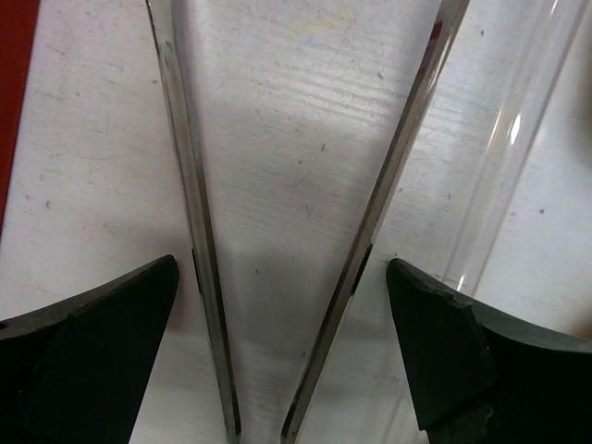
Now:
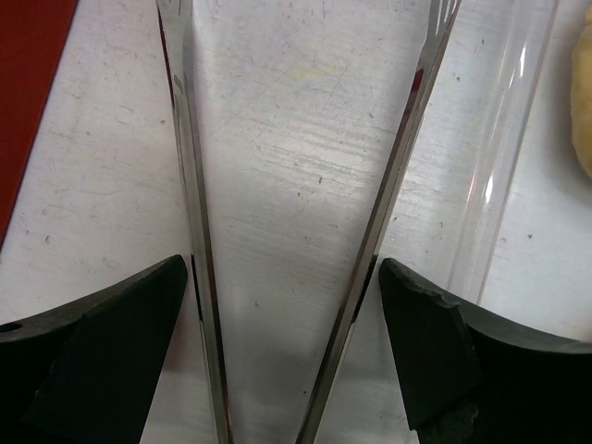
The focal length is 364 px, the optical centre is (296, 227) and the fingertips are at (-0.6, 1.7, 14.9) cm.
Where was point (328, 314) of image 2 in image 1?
[328, 283]
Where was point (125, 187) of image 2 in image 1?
[119, 152]
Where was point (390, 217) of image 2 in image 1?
[394, 192]
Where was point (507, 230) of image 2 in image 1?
[518, 205]
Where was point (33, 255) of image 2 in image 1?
[36, 220]
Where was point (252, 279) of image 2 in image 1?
[252, 248]
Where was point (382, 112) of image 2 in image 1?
[393, 72]
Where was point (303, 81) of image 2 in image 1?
[307, 36]
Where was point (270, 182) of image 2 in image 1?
[270, 149]
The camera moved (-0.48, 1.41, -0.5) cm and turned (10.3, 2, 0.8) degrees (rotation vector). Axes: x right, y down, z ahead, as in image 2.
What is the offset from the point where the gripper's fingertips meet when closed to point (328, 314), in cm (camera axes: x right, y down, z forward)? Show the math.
Same point in image 1: (328, 283)
Lens distortion: small
Corrected for the turn = (328, 283) rotated by (-10.3, -2, -0.8) degrees = (318, 352)
Parallax in y = 352 - 314 = 38 px
Pixels from centre = 352 - 227 = 125 px
Depth = (focal length · move down - pixels from centre · move ahead) / parallax = (364 · 1.41 - 125 · (-0.5)) / 38 = (513.24 - (-62.5)) / 38 = 575.74 / 38 = 15.2 cm
Right of the camera = (x - centre x) · depth / focal length = (328 - 296) · 15.2 / 364 = 1.3 cm
Down from the camera = (y - centre y) · depth / focal length = (314 - 227) · 15.2 / 364 = 3.6 cm
From the fingertips = (right, down, depth) - fingertips = (1.3, 3.6, 15.2) - (-0.6, 1.7, 14.9) = (1.9, 1.9, 0.3) cm
Between the fingers? maybe
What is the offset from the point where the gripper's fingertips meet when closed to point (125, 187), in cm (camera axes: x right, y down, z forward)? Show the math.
Same point in image 1: (119, 152)
Lens distortion: small
Corrected for the turn = (119, 152) rotated by (-10.3, -2, -0.8) degrees = (106, 220)
Parallax in y = 220 - 187 = 33 px
Pixels from centre = 220 - 227 = -7 px
Depth = (focal length · move down - pixels from centre · move ahead) / parallax = (364 · 1.41 - (-7) · (-0.5)) / 33 = (513.24 - 3.5) / 33 = 509.74 / 33 = 15.4 cm
Right of the camera = (x - centre x) · depth / focal length = (125 - 296) · 15.4 / 364 = -7.2 cm
Down from the camera = (y - centre y) · depth / focal length = (187 - 227) · 15.4 / 364 = -1.7 cm
From the fingertips = (right, down, depth) - fingertips = (-7.2, -1.7, 15.4) - (-0.6, 1.7, 14.9) = (-6.6, -3.4, 0.5) cm
Between the fingers? no
